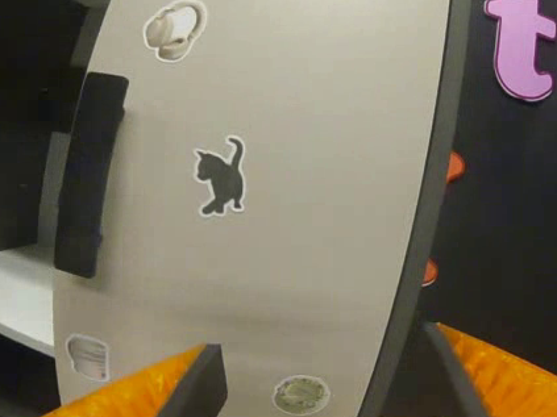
Prompt: am i right that the spot at <403, 11> is further from camera than the spot at <46, 49>
True or false?
Response: false

Prompt: At what distance from the camera does the spot at <264, 376> appear? In cm, please.
Response: 30.0 cm

Prompt: Depth of the spot at <296, 8> from the viewer? In cm, please.
Response: 26.9 cm

Prompt: Quick one: depth of the spot at <460, 161>? In cm, please.
Response: 77.4 cm

Prompt: Say the depth of the spot at <462, 220>. In cm, please.
Response: 78.6 cm

Prompt: Let me know the depth of the spot at <501, 122>. In cm, please.
Response: 76.3 cm

